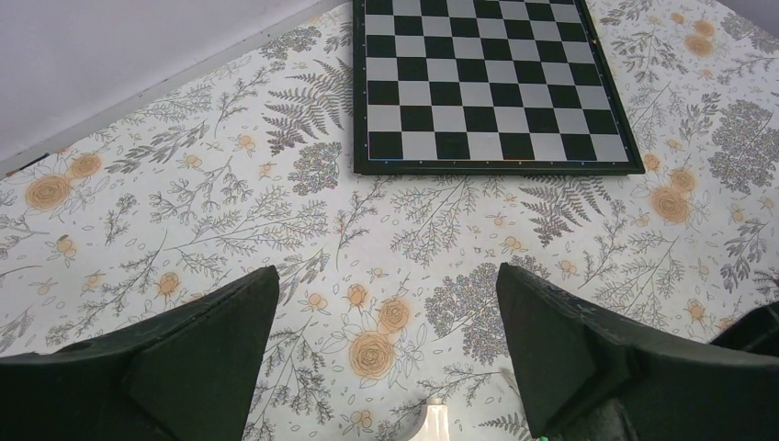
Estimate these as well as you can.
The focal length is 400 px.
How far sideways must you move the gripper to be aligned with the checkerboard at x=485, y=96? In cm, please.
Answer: right 11 cm
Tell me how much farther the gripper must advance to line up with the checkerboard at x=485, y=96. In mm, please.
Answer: 321 mm
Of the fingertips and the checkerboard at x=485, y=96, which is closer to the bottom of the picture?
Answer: the fingertips
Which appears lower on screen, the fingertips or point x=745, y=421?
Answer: point x=745, y=421
